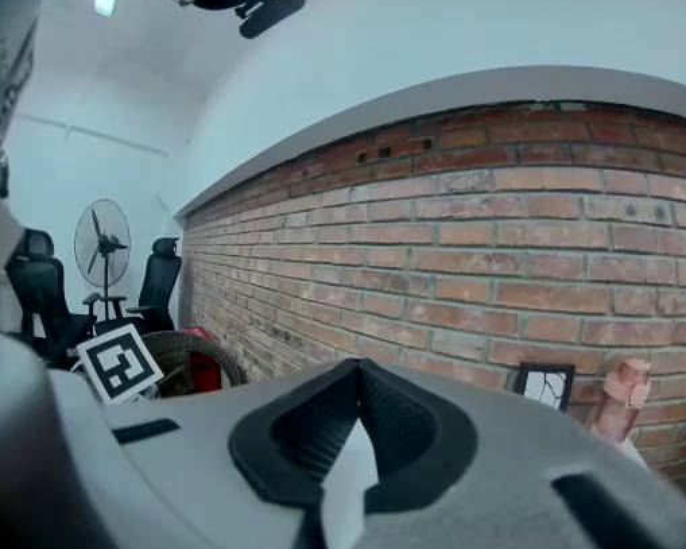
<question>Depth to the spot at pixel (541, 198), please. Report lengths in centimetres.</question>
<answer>27.3 cm</answer>
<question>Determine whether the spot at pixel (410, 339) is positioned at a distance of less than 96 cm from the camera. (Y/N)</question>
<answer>Y</answer>
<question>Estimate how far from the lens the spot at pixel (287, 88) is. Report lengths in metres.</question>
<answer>0.580 m</answer>
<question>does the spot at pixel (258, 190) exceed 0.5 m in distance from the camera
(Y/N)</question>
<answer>Y</answer>
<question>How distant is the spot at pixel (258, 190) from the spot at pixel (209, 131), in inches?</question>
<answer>39.9 in</answer>
